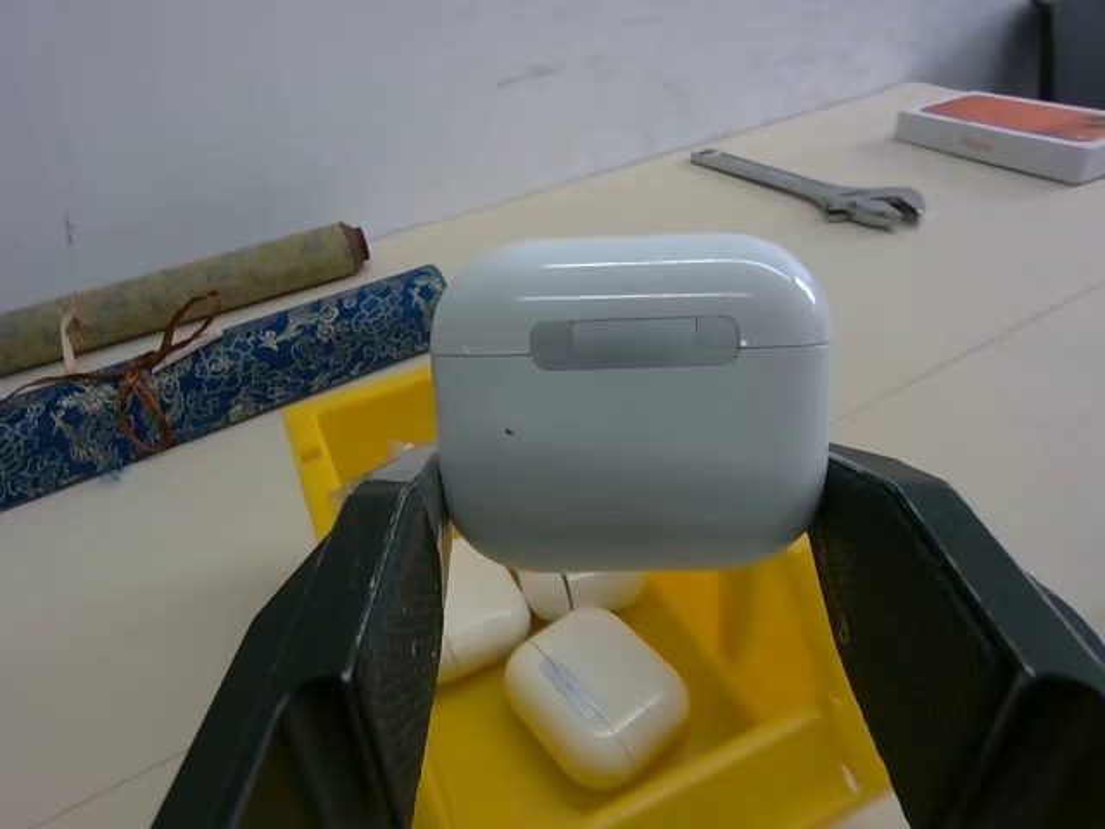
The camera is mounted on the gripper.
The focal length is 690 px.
Question: Looking at the picture, what's the actual width of the white case at x=631, y=384?
1: 4.9 centimeters
2: 8.3 centimeters
Answer: 1

Question: What's the depth of the white case at x=631, y=384 in this frame?
1: 8.5 centimeters
2: 16.7 centimeters
Answer: 1

